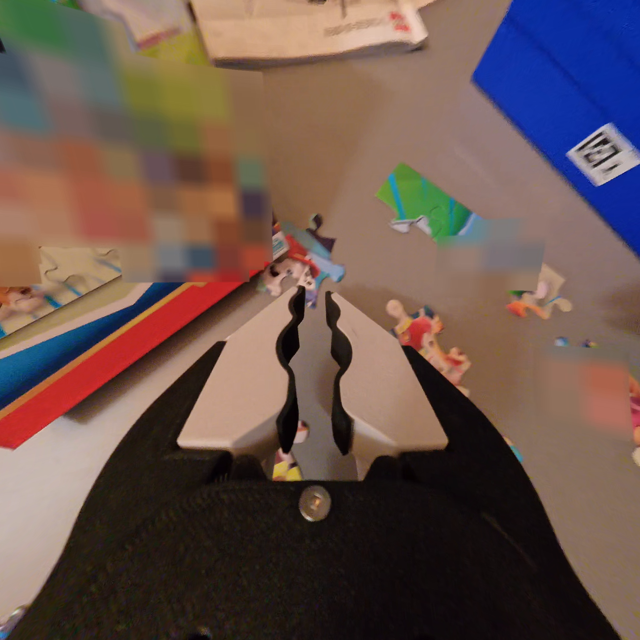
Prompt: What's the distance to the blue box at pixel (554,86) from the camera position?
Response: ~21.7 cm

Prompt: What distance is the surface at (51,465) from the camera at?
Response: ~15.4 cm

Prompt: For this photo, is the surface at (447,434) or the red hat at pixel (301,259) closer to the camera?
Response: the surface at (447,434)

